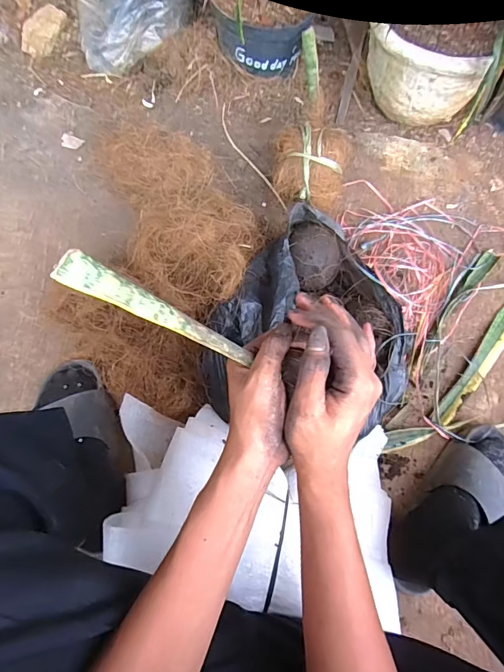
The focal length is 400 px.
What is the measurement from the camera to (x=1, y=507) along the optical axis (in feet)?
1.02

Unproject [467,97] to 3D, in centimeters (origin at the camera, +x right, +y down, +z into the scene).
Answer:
(33.5, -37.0, 62.3)

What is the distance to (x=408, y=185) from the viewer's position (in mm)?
682

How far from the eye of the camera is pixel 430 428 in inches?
23.31

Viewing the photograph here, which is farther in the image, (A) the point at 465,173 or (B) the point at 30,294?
(A) the point at 465,173

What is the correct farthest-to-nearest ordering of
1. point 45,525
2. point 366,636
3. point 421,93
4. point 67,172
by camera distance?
point 67,172, point 421,93, point 45,525, point 366,636

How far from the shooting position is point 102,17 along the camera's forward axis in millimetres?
684

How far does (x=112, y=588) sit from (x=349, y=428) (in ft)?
0.67

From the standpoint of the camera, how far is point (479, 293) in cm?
64.9

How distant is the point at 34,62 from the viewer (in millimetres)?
726

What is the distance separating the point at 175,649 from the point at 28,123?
2.598 feet

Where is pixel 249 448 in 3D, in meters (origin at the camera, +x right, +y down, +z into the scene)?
(-0.002, 0.082, 0.293)

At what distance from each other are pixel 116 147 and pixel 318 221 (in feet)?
1.14

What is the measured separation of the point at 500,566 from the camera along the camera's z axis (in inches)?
15.03

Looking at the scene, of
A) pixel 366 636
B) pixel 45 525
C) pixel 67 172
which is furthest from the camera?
pixel 67 172

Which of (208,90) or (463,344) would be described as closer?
(463,344)

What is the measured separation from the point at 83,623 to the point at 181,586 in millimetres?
65

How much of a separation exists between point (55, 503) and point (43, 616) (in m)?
0.15

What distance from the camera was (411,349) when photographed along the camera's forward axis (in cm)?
59.6

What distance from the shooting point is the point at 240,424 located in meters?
0.29

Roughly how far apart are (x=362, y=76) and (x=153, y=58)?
363 mm

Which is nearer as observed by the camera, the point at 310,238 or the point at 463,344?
the point at 310,238

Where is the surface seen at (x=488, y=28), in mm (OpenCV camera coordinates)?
(344, -447, 583)
